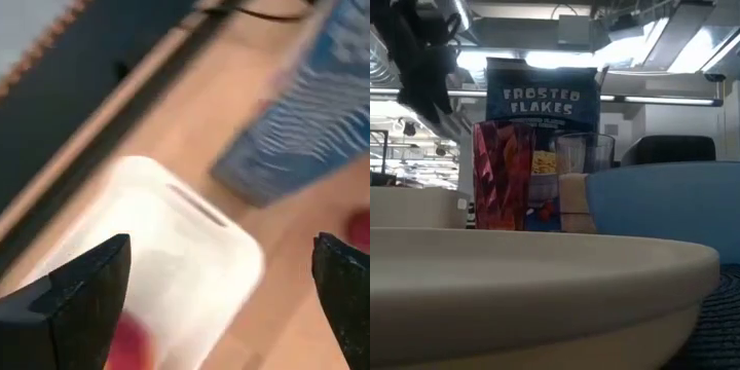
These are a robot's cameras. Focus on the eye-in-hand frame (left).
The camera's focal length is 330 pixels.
how far away is the tub @ (162, 256) from the camera in this shot
1: 141.0 centimetres
2: 31.4 centimetres
3: 66.6 centimetres
-> 2
distance point (59, 162) and the tub @ (162, 256)
1: 3.1 centimetres
2: 27.4 centimetres
3: 13.2 centimetres
4: 6.4 centimetres
-> 3
i need the depth for point (26, 247)
1: 15.0 centimetres
2: 29.9 centimetres
-> 2
At what distance from the camera does point (367, 299) appear?
1: 16.3 centimetres
2: 1.6 centimetres
3: 3.5 centimetres
4: 7.6 centimetres
-> 4
How far off is point (262, 314) from whoever took this picture?
1: 18.4 centimetres
2: 31.6 centimetres
3: 54.0 centimetres
-> 2
Find the depth of point (59, 162).
1: 19.7 centimetres
2: 31.5 centimetres
3: 50.5 centimetres
4: 80.9 centimetres
-> 2
